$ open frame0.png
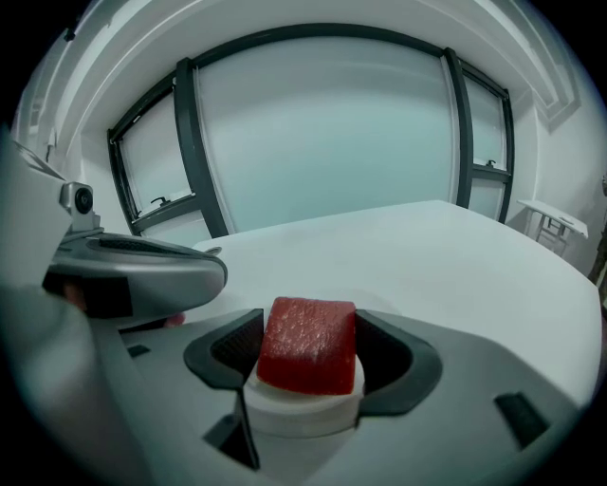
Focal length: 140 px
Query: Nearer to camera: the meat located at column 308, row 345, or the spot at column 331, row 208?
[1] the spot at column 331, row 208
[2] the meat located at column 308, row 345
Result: 2
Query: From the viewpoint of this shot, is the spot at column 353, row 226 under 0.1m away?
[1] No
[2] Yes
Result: 1
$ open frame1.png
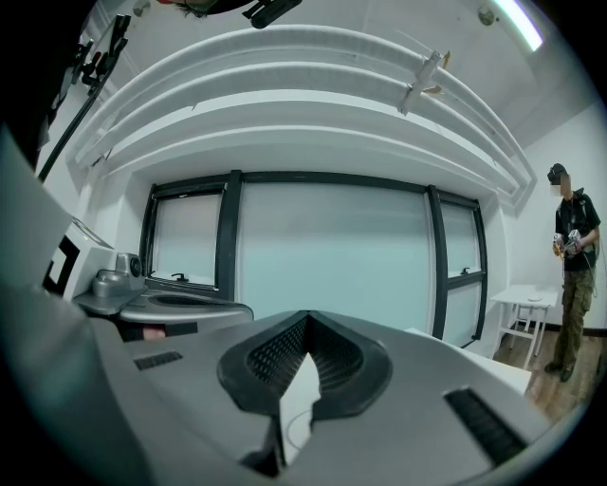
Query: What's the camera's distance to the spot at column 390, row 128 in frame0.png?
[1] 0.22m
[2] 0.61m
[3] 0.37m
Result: 2
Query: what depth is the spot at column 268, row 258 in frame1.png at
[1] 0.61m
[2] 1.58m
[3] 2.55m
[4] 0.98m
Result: 4
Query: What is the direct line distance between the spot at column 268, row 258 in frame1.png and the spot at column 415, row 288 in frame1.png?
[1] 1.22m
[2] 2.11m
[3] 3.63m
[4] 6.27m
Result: 1
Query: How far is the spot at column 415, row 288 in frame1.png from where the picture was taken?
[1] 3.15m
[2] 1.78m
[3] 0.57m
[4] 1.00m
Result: 4
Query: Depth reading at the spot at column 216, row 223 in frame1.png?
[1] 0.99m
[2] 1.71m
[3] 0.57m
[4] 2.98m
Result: 1
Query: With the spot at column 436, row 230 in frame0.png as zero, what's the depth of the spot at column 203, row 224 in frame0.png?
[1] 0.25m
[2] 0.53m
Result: 2
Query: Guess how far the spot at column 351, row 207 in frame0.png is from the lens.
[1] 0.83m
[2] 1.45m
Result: 1
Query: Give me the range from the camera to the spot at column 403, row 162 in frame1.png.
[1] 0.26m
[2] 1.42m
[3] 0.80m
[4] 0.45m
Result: 3
